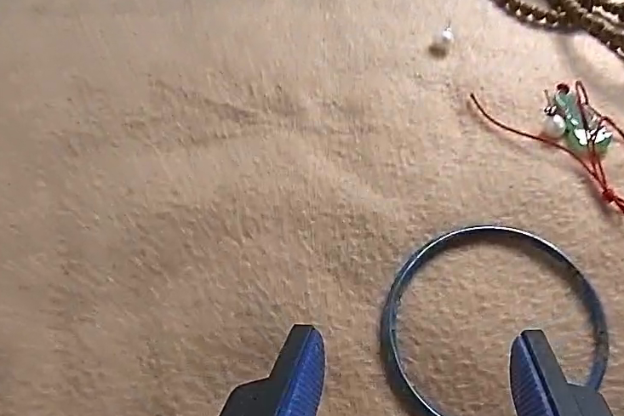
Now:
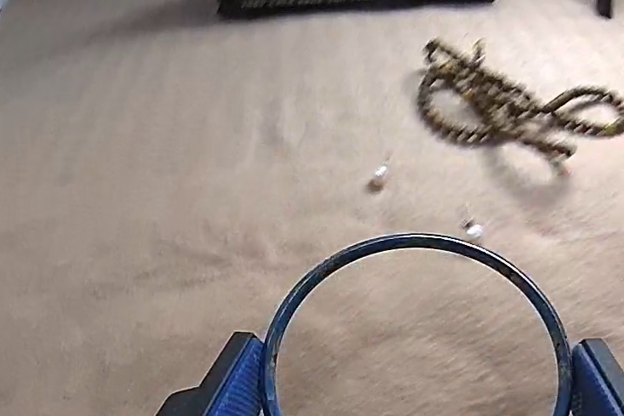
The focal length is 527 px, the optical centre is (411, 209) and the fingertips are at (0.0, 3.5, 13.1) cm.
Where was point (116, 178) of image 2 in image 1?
[108, 9]
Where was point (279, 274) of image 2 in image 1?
[323, 138]
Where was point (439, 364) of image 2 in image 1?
[523, 271]
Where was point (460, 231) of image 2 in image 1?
[539, 118]
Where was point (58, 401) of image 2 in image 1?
[12, 292]
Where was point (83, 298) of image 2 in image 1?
[53, 153]
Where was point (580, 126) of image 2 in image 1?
out of view
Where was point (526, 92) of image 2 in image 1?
out of view
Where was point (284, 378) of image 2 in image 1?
[334, 273]
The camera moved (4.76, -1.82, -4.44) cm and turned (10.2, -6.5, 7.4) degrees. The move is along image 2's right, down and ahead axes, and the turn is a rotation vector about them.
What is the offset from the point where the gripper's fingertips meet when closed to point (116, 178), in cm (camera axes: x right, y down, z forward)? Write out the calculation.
In image 1: (108, 9)
Lens distortion: too large to triangulate
Depth by eye ~ 26.6 cm
Right of the camera ~ -16.8 cm
Down from the camera ~ -1.8 cm
Offset = (right, down, depth) - fingertips = (-16.8, -1.8, 26.6) - (0.0, 3.5, 13.1) = (-16.8, -5.3, 13.5) cm
Is that point where the fingertips would close? no
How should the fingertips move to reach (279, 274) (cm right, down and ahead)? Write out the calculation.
In image 1: (323, 138)
Lens distortion: small
Without the rotation = (323, 138) rotated by (-10.2, 6.5, -7.4) degrees = (382, 240)
Parallax in x = 382 - 279 = 103 px
Pixels from centre = 382 - 411 = -29 px
Depth = (focal length * move right - pixels from centre * move ahead) / parallax = (527 * 4.76 - (-29) * (-4.44)) / 103 = (2508.52 - 128.76) / 103 = 2379.76 / 103 = 23.1 cm
Right of the camera = (x - centre x) * depth / focal length = (279 - 411) * 23.1 / 527 = -5.8 cm
Down from the camera = (y - centre y) * depth / focal length = (274 - 209) * 23.1 / 527 = 2.8 cm
Offset = (right, down, depth) - fingertips = (-5.8, 2.8, 23.1) - (0.0, 3.5, 13.1) = (-5.8, -0.7, 10.0) cm
Is that point where the fingertips would close? no
